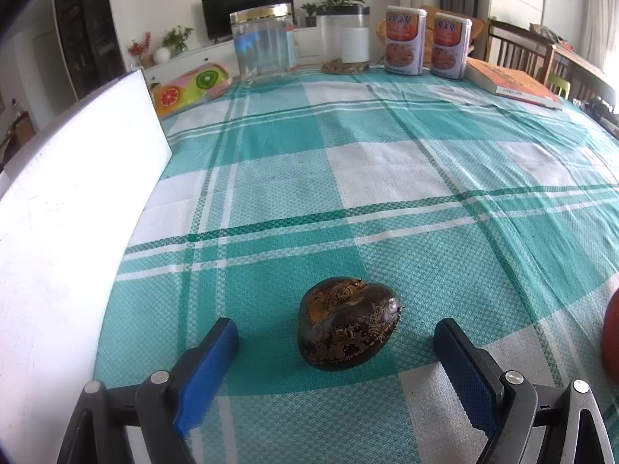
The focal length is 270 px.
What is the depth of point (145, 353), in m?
0.108
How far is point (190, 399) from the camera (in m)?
0.064
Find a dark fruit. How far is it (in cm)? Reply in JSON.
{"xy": [347, 317], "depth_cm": 9.2}
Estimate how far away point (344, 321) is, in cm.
9.2
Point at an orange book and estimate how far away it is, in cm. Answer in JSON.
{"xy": [500, 81], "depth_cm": 32.3}
